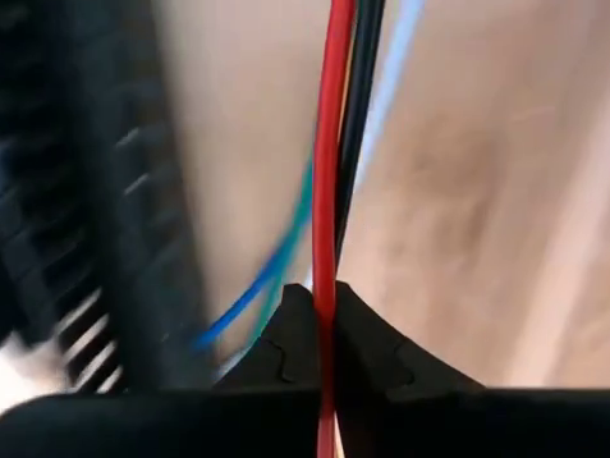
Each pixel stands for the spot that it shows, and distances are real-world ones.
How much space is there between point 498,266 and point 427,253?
3.0 centimetres

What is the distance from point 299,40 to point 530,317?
152 millimetres

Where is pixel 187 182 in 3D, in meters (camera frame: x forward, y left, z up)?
(0.173, 0.050, 0.020)

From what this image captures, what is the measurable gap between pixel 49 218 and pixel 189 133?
0.231 ft

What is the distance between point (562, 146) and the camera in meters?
0.161

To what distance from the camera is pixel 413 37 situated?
0.493 ft

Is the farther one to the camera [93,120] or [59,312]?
[59,312]

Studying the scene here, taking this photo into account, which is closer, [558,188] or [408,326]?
[558,188]

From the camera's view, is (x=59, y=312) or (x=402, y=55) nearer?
(x=402, y=55)

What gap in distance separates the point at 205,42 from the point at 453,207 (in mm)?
117

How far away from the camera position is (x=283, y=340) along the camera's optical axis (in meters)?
0.072

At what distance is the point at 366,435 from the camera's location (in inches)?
2.61

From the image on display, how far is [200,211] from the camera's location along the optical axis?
0.582 ft

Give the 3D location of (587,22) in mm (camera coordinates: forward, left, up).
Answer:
(146, -96, 71)

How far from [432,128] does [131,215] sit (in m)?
0.129

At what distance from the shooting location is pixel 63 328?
0.190 metres

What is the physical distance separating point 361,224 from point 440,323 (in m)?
0.060

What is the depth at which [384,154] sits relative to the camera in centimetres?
16.5

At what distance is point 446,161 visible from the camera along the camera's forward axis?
0.165 m

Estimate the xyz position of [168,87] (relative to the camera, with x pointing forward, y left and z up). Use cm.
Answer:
(16.0, 5.4, 5.6)

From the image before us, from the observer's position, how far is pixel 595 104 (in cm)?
15.5
